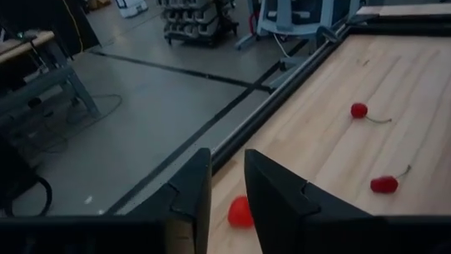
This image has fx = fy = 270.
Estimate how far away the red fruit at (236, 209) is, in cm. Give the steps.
Physical size: about 3.5 cm
Endpoints: (234, 199), (242, 226)
Apparent size = sqrt((242 - 234)^2 + (226 - 199)^2) = 28 px
Distance from the camera = focal length * physical size / apparent size = 270 * 3.5 / 28 = 33.8 cm
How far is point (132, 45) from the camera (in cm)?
429.8
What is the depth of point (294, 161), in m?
0.41
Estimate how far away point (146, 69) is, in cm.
333.1
